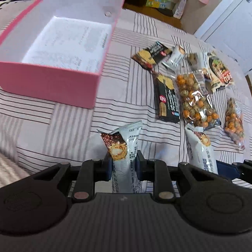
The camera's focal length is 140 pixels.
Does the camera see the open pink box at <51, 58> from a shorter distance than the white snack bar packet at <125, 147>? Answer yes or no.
no

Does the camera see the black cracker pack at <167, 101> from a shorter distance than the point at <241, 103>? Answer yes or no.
yes

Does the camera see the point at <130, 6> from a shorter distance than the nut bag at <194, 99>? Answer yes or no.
no

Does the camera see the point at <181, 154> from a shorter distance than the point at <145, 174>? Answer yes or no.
no

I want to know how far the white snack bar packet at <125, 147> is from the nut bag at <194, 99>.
roughly 24.5cm

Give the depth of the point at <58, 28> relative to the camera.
roughly 30.1cm

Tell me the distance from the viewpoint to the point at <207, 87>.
roughly 35.8cm

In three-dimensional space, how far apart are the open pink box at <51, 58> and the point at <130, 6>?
roughly 144.4cm

